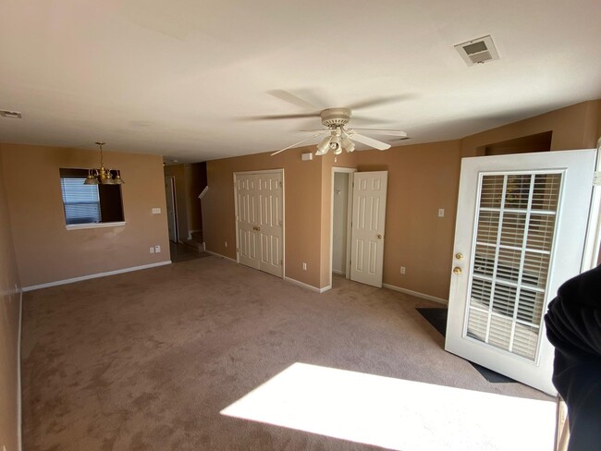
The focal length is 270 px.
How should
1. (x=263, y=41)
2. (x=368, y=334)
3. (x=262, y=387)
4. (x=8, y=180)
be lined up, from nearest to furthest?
1. (x=263, y=41)
2. (x=262, y=387)
3. (x=368, y=334)
4. (x=8, y=180)

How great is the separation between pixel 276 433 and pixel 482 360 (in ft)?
6.55

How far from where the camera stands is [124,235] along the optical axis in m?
5.19

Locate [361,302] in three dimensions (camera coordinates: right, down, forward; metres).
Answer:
(0.88, 1.12, 3.92)

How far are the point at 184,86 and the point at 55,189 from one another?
13.9 feet

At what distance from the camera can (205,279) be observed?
483cm

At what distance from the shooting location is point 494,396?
86.5 inches

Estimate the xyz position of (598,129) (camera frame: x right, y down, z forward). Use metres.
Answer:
(2.21, -0.71, 2.00)

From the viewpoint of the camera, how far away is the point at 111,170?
4902 mm

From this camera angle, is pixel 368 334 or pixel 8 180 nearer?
pixel 368 334

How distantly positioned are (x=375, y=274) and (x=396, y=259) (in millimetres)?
437

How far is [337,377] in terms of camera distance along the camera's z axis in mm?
2400

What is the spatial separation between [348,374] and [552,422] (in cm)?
148

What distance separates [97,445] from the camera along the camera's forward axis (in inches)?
68.7

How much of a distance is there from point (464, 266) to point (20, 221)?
20.0ft

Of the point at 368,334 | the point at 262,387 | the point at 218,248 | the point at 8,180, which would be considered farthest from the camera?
the point at 218,248

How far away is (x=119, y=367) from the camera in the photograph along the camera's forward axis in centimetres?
249

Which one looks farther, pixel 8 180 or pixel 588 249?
pixel 8 180

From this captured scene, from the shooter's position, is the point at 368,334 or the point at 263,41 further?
the point at 368,334

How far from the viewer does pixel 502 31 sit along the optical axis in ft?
3.64

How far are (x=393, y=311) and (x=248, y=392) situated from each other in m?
2.21

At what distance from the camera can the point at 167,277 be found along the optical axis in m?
4.93

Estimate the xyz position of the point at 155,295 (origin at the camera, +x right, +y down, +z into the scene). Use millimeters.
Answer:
(-2222, 1072, 4145)
